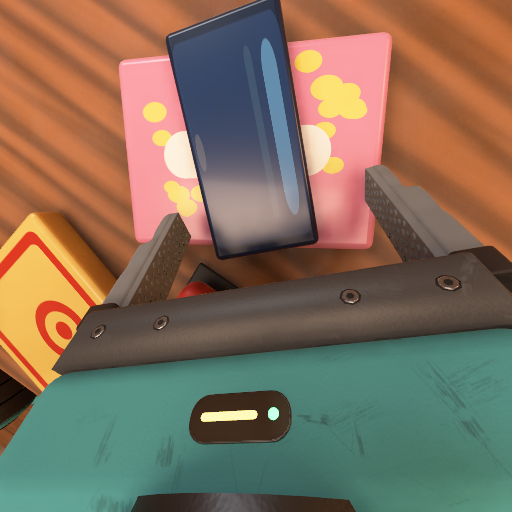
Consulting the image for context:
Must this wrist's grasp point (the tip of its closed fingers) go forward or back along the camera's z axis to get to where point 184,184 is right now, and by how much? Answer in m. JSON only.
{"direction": "forward", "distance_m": 0.029}

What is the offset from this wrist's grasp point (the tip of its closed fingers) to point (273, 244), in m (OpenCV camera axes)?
(0.004, 0.022, 0.018)

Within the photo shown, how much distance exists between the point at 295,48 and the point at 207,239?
133 millimetres

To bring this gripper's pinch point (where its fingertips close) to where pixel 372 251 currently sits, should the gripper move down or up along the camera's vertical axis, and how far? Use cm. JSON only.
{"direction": "down", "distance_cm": 2.7}

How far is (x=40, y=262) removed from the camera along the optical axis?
0.676 feet

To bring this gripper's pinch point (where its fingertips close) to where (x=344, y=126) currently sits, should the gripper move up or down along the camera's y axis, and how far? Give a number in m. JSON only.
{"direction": "up", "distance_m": 0.051}

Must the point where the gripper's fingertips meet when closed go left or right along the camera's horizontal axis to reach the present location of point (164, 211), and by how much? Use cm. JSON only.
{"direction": "left", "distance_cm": 7.6}

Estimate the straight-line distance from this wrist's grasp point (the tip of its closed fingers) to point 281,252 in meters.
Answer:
0.06

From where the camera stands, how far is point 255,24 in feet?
0.47

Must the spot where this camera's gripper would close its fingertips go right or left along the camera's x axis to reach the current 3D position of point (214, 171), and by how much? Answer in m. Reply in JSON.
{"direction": "left", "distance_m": 0.035}

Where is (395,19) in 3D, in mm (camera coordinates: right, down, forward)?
(89, -150, 157)

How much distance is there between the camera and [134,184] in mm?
185

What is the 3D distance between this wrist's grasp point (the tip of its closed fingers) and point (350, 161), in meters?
0.06

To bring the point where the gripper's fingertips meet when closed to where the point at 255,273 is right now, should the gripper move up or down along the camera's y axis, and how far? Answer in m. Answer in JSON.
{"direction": "down", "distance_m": 0.045}

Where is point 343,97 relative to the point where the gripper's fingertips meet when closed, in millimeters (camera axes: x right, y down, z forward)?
(46, -67, 2)

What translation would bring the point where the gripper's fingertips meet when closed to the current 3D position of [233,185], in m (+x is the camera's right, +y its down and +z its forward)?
(-0.022, -0.017, 0.014)

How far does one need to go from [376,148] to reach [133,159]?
0.549 ft

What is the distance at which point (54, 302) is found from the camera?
0.696 feet

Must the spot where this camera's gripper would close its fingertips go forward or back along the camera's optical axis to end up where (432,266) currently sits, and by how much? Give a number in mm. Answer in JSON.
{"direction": "back", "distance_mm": 91}

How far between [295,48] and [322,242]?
0.12 m
